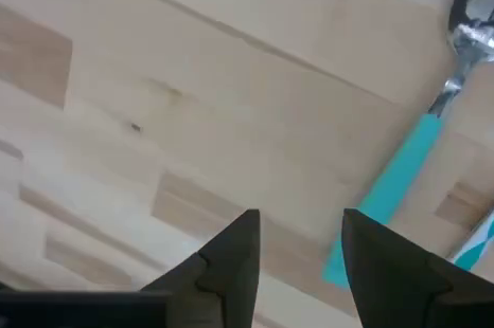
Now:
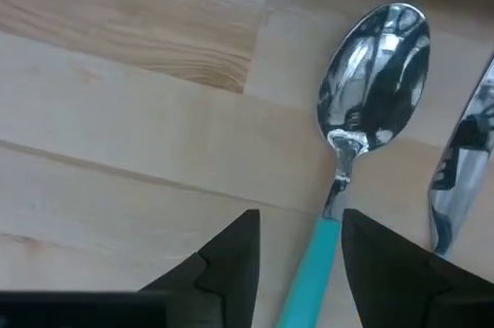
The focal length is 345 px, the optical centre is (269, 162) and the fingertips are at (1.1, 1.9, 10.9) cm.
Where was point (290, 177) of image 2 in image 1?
[406, 74]
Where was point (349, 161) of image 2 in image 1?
[467, 69]
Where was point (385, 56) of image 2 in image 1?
out of view
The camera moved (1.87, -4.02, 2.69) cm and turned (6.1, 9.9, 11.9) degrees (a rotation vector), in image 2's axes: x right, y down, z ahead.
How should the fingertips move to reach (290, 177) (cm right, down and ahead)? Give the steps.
Same point in image 1: (406, 74)
Lens distortion: small
With the camera's turn undone = (406, 74) rotated by (-6.1, -9.9, -11.9) degrees = (323, 97)
Disparity in y = 97 - 177 = -80 px
Pixels from centre = 97 - 162 = -65 px
Depth = (focal length * move down - pixels from centre * move ahead) / disparity = (345 * (-4.02) - (-65) * 2.69) / (-80) = (-1386.9 - (-174.85)) / (-80) = -1212.05 / (-80) = 15.2 cm
Right of the camera = (x - centre x) * depth / focal length = (290 - 269) * 15.2 / 345 = 0.9 cm
Down from the camera = (y - centre y) * depth / focal length = (177 - 162) * 15.2 / 345 = 0.7 cm
From the fingertips = (right, down, depth) - fingertips = (0.9, 0.7, 15.2) - (1.1, 1.9, 10.9) = (-0.2, -1.2, 4.3) cm
Would the fingertips close on that exact spot? no
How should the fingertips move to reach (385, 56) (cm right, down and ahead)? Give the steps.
Same point in image 1: out of view, so can't triangulate
Estimated depth: about 12.3 cm
Right of the camera = (x - centre x) * depth / focal length = (385 - 269) * 12.3 / 345 = 4.1 cm
Down from the camera = (y - centre y) * depth / focal length = (56 - 162) * 12.3 / 345 = -3.8 cm
From the fingertips = (right, down, depth) - fingertips = (4.1, -3.8, 12.3) - (1.1, 1.9, 10.9) = (3.0, -5.7, 1.4) cm
Would the fingertips close on that exact spot? no
